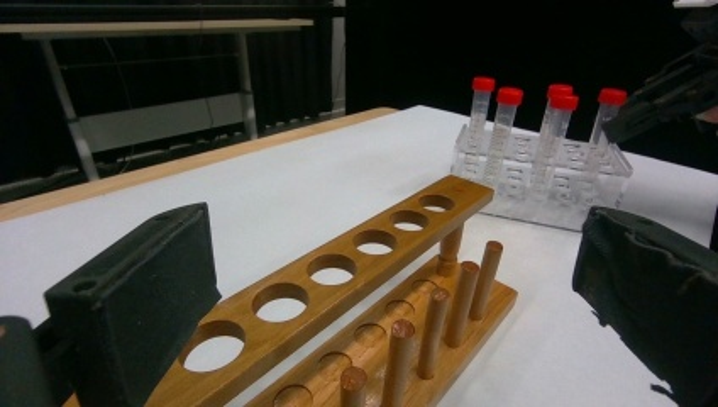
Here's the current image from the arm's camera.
How much further from the camera does point column 276, row 109 appear to be than point column 461, row 133? Round it.
From the camera, point column 276, row 109 is more distant than point column 461, row 133 by 217 cm.

How much further from the camera does point column 686, row 138 appear to be than point column 209, row 321? Round it.
From the camera, point column 686, row 138 is more distant than point column 209, row 321 by 77 cm.

How much further from the camera does point column 190, row 104 appear to be than point column 512, row 277? Round it.
From the camera, point column 190, row 104 is more distant than point column 512, row 277 by 144 cm.

10 cm: is point column 7, row 245 farther than that from the camera? Answer yes or no.
Yes

